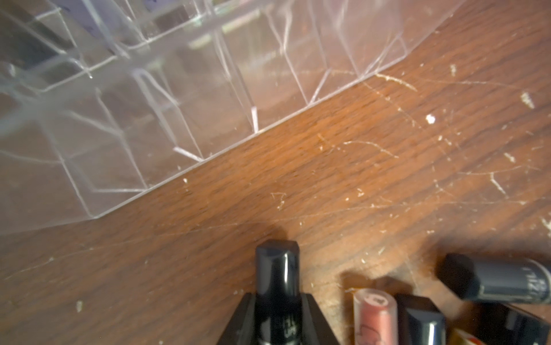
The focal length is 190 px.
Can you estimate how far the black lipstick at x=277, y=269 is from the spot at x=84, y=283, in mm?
96 mm
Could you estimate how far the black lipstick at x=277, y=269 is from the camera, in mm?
78 mm
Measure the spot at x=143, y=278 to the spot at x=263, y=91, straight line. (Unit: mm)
105 mm
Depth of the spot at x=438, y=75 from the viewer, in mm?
105 mm
